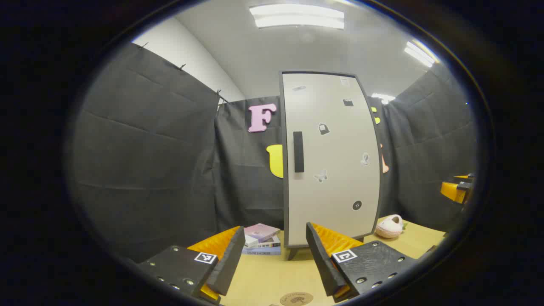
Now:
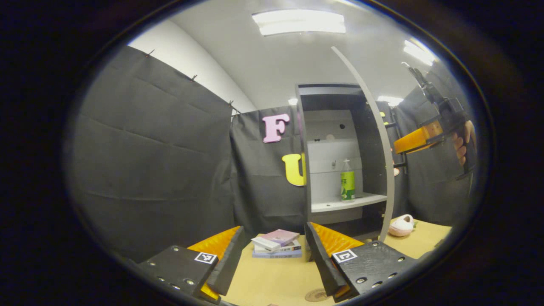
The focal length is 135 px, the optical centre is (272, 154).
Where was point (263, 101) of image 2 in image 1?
[251, 90]
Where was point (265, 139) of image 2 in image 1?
[250, 129]
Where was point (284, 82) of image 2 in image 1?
[275, 71]
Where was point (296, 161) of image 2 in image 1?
[281, 152]
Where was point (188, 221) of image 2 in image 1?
[169, 211]
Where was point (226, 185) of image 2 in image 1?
[207, 175]
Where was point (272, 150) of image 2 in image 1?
[257, 140]
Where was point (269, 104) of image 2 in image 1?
[257, 93]
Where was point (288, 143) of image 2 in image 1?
[273, 134]
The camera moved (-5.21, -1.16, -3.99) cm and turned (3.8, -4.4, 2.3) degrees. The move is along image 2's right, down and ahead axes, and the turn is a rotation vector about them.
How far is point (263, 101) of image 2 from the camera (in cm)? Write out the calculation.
Match in image 1: (251, 90)
Lens distortion: too large to triangulate
Depth ≈ 360.8 cm
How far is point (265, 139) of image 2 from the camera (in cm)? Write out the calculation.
Match in image 1: (250, 129)
Lens distortion: small
With the camera's turn undone = (250, 129) rotated by (-3.8, 4.4, -2.3) degrees = (260, 139)
Shift in x = 260 - 265 = -5 px, too small to triangulate
Depth ≈ 141.3 cm
